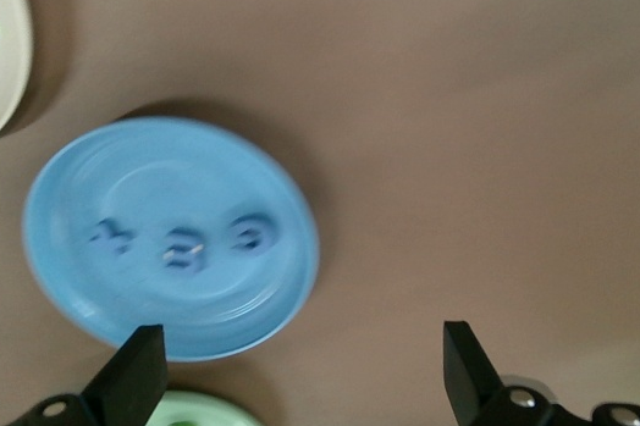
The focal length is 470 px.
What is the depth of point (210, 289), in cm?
36.6
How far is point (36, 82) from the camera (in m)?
0.303
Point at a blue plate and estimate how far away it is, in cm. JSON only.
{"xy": [164, 221], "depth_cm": 34.0}
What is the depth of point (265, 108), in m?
0.313
